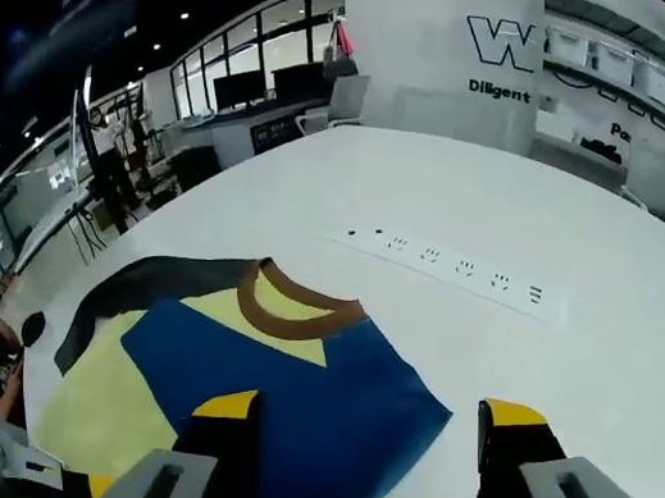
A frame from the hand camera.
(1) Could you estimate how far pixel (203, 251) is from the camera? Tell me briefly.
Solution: Approximately 35.8 cm.
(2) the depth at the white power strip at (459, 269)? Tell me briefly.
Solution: Depth: 26.8 cm.
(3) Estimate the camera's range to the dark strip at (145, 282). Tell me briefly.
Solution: Its depth is about 30.1 cm.
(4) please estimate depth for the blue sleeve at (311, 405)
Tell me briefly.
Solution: It's about 16.9 cm away.
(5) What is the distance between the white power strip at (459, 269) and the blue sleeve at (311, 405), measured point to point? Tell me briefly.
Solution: Approximately 20.4 cm.
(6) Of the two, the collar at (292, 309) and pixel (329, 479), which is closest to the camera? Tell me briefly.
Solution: Pixel (329, 479) is nearer.
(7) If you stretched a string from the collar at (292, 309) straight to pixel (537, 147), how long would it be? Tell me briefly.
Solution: Just about 180.4 cm.
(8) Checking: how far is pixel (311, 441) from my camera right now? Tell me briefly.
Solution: I'd say 14.7 cm.
